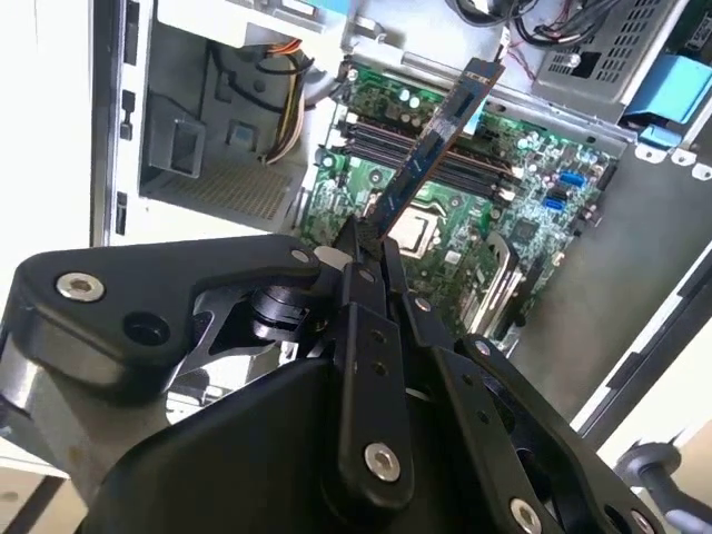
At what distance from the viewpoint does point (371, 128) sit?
0.35 m

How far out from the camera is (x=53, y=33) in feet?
0.65

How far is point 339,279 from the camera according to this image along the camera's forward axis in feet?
0.40

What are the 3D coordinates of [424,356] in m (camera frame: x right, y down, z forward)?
(0.016, 0.020, 0.100)

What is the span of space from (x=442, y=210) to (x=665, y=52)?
201 millimetres

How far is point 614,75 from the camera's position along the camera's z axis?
0.24 m

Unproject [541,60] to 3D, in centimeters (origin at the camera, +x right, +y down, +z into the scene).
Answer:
(15.1, -16.6, 35.2)

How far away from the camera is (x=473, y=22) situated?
337 mm

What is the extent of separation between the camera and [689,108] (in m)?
0.22

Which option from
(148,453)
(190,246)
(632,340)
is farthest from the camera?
(632,340)

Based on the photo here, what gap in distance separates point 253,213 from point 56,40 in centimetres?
12.6

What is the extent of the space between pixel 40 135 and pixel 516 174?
12.76 inches

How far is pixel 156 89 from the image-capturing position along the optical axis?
0.23 meters

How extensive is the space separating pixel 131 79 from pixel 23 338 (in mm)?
190

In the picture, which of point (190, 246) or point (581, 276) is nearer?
point (190, 246)

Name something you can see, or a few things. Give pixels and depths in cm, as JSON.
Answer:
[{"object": "memory stick", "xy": [435, 139], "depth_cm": 15.0}]

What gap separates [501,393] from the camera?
10.3cm
